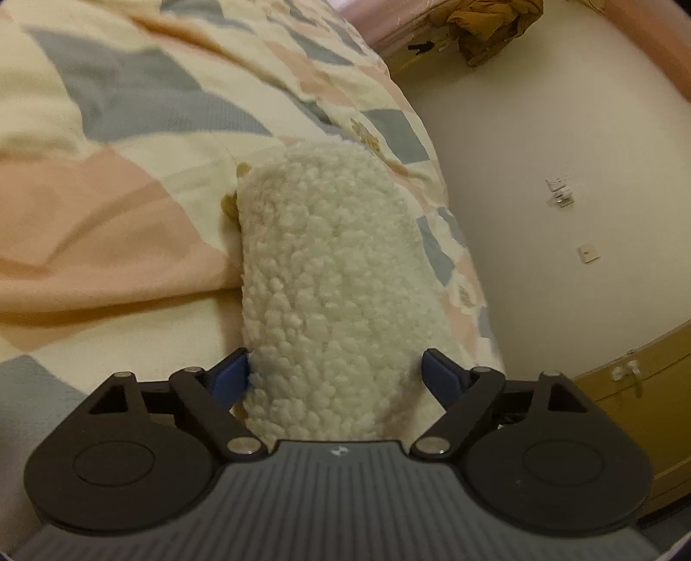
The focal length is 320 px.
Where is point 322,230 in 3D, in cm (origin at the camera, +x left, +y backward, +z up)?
(0.7, -14.1, 1.9)

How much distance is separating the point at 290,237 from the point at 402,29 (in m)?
2.060

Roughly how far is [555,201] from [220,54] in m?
1.579

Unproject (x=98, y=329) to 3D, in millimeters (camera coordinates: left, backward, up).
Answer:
(103, -109, -24)

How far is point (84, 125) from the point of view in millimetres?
124

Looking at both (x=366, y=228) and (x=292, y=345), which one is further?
(x=366, y=228)

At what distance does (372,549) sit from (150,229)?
0.156 m

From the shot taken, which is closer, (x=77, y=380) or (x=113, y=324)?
(x=77, y=380)

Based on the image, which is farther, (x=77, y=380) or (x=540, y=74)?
(x=540, y=74)

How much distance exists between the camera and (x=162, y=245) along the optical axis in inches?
5.59

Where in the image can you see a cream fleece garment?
[333,276]

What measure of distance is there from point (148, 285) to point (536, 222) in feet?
5.373

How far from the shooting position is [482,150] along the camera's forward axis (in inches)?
61.83

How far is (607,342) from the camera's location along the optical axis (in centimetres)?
105.1

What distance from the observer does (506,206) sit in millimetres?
1458

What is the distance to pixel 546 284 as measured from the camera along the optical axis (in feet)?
4.222

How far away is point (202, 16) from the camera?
27.0cm

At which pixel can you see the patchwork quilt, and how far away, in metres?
[108,207], 0.124 metres

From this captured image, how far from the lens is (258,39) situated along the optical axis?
348mm

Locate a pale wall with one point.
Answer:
(561, 151)

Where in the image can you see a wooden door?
[626, 388]
